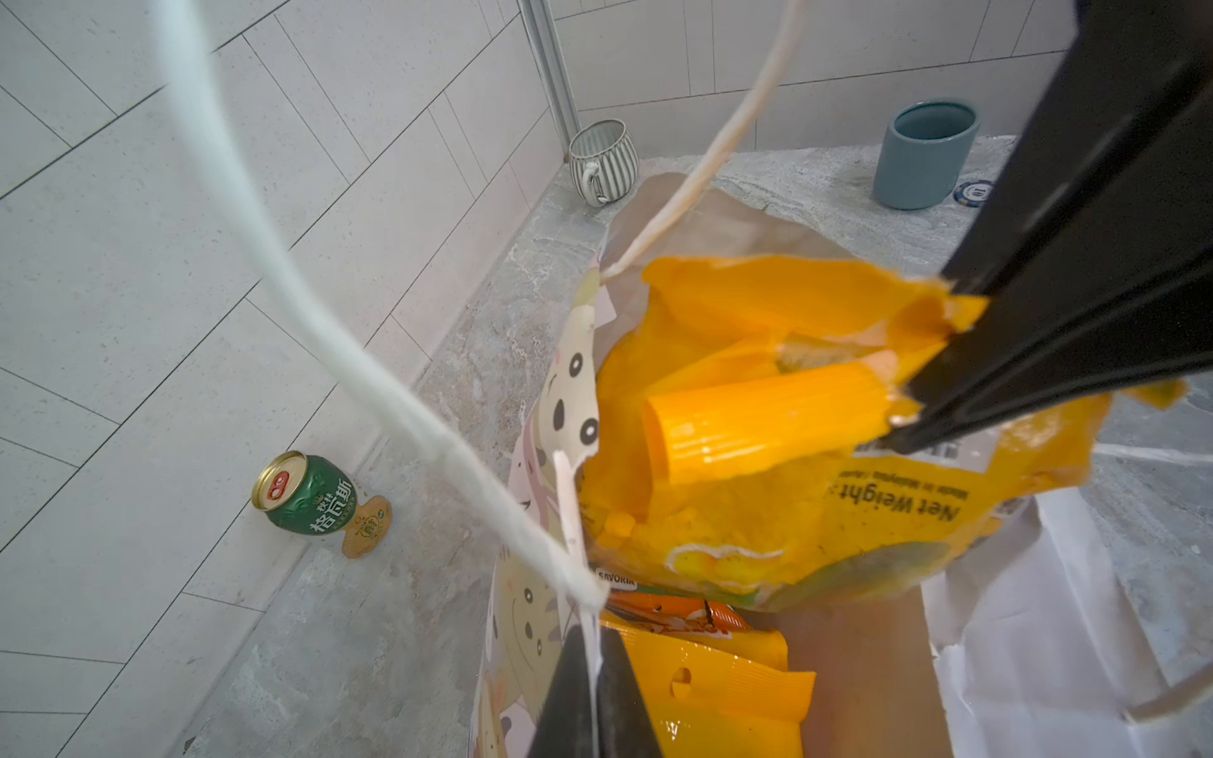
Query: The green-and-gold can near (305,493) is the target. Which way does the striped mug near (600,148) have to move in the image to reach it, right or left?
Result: left
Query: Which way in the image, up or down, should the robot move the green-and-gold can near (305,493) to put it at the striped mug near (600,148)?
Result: up
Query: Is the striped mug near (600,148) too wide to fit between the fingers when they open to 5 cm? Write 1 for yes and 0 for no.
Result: 1
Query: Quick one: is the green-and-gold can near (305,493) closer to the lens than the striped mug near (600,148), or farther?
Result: closer
